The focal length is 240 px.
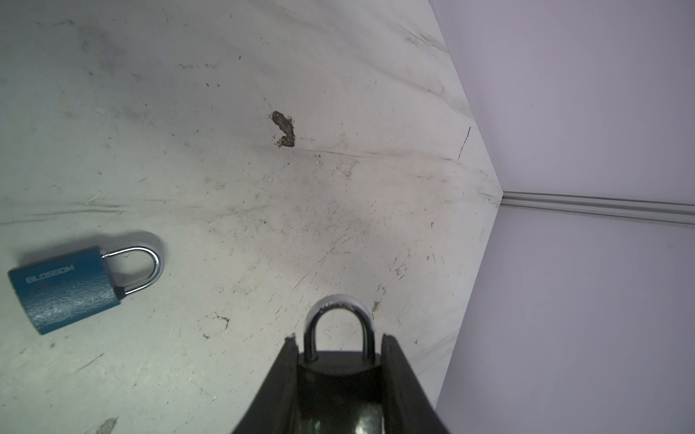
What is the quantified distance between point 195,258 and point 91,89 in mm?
116

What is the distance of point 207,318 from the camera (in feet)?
0.660

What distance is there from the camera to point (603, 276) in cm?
51.0

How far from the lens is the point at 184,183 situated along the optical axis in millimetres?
178

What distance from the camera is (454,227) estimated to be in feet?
1.590

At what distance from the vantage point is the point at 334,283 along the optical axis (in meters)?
0.290

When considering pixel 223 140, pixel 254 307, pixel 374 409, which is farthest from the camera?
pixel 254 307

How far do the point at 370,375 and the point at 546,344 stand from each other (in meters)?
0.646

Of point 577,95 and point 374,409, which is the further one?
point 577,95

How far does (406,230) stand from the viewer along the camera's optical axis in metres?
0.374

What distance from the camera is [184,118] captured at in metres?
0.173

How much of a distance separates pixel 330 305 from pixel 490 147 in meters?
0.594

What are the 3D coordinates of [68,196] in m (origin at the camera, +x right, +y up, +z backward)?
(-0.159, 0.009, -0.142)

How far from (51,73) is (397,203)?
0.329 metres

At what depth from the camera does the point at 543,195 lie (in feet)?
2.039

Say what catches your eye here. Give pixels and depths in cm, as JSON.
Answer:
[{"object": "black padlock", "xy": [338, 371], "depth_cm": 8.5}]

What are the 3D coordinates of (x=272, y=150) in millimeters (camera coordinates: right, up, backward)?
(-62, 52, -219)

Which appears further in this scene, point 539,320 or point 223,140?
point 539,320
